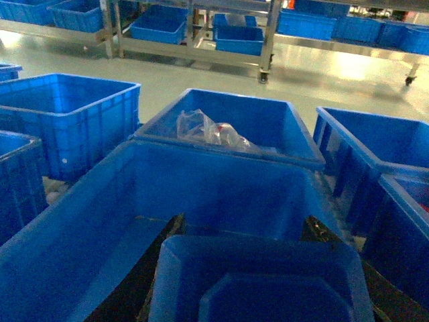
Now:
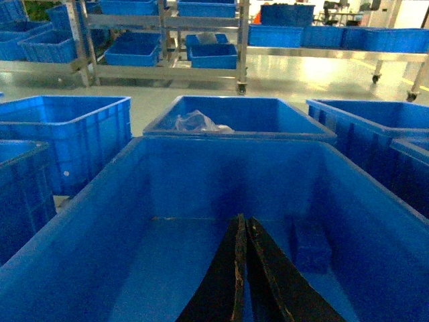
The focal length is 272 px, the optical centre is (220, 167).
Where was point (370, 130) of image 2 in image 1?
[363, 159]
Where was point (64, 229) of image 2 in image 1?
[23, 247]
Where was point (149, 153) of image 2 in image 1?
[137, 157]
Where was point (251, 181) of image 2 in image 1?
[232, 196]
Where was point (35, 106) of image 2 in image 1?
[50, 83]
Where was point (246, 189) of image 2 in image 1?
[227, 203]
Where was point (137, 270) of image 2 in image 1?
[109, 269]
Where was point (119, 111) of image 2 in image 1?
[126, 98]
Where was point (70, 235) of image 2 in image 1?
[30, 251]
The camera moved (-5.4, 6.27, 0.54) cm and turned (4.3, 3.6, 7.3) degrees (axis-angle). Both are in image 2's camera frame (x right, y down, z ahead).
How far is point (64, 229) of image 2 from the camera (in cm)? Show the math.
Same point in image 1: (23, 247)
Lens distortion: small
With the camera's turn undone = (23, 247) rotated by (-4.3, -3.6, -7.3) degrees = (4, 302)
Disparity in y = 302 − 229 = 73 px
Pixels from centre = 302 − 167 = 135 px
Depth = (focal length × move down − pixels from centre × move ahead) ÷ disparity = (272 × 6.27 − 135 × 0.54) ÷ 73 = (1705.44 − 72.9) ÷ 73 = 1632.54 ÷ 73 = 22.4 cm
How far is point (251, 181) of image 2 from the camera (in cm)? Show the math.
Same point in image 1: (232, 196)
Lens distortion: small
With the camera's turn undone = (232, 196) rotated by (-4.3, -3.6, -7.3) degrees = (220, 216)
Disparity in y = 216 − 181 = 35 px
Pixels from centre = 216 − 167 = 49 px
Depth = (focal length × move down − pixels from centre × move ahead) ÷ disparity = (272 × 6.27 − 49 × 0.54) ÷ 35 = (1705.44 − 26.46) ÷ 35 = 1678.98 ÷ 35 = 48.0 cm
